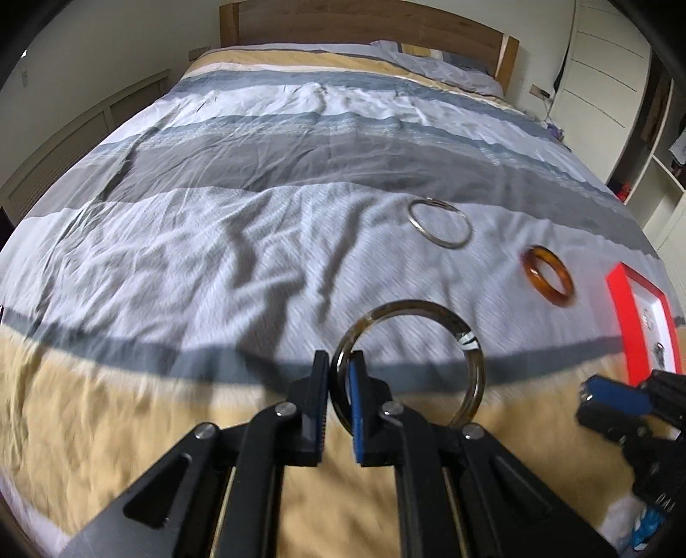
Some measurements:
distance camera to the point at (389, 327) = 17.2cm
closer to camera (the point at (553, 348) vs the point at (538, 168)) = the point at (553, 348)
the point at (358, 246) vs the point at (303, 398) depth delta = 12.3cm
